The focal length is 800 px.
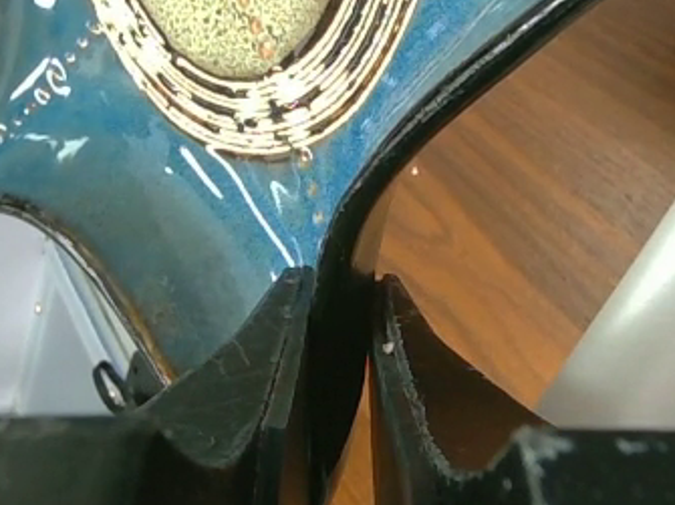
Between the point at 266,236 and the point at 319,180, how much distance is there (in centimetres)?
1.8

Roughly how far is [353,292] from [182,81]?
0.072m

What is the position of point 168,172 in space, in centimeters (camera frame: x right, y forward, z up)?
(-3.6, 17.1, 1.8)

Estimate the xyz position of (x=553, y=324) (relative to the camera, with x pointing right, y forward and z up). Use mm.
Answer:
(78, 288, -26)

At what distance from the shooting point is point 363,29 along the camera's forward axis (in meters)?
0.136

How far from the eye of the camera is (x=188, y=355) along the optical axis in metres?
0.161

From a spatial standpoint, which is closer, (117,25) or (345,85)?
(345,85)

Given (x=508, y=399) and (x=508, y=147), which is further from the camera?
(x=508, y=147)

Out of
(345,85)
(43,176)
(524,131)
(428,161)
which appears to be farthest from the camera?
(428,161)

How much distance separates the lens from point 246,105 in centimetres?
15.5

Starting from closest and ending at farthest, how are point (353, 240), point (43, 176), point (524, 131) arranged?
1. point (353, 240)
2. point (43, 176)
3. point (524, 131)

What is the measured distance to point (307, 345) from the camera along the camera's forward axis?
0.112 m

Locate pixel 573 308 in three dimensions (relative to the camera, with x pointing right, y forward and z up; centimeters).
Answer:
(8.3, 28.1, -2.0)

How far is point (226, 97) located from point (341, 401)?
0.068m

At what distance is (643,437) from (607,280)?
9.74 inches

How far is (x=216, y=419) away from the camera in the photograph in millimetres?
81

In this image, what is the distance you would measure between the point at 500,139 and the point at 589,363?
0.651ft

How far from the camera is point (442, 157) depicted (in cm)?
32.5

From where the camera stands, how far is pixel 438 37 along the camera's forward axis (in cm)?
12.6

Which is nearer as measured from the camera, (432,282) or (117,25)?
(117,25)

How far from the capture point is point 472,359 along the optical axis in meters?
0.321

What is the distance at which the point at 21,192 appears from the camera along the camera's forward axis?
0.184 meters

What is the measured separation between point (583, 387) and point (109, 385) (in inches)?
19.26
